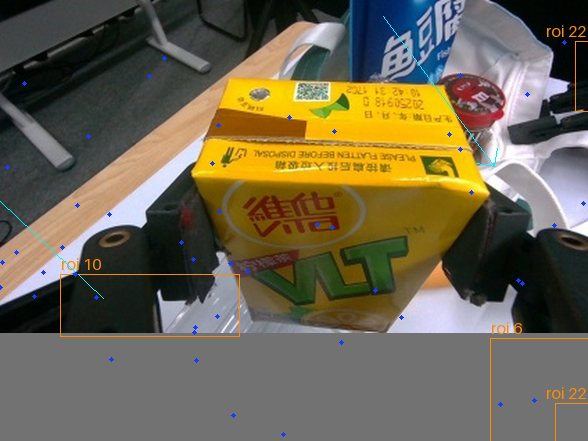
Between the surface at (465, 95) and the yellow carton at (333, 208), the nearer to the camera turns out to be the yellow carton at (333, 208).
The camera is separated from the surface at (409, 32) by 0.21 m.
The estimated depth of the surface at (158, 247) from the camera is 0.07 m.
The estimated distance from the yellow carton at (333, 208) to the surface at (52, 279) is 0.33 m.
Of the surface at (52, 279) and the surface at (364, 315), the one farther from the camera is the surface at (52, 279).
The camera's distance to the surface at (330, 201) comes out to 0.07 m.
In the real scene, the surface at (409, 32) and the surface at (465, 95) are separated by 0.11 m, point to point.
